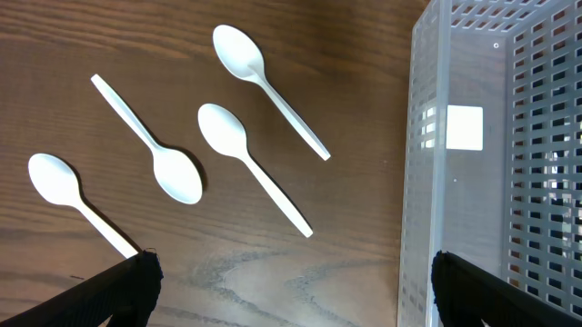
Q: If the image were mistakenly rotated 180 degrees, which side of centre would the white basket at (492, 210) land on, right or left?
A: Left.
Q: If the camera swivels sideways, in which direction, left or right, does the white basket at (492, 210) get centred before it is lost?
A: Right.
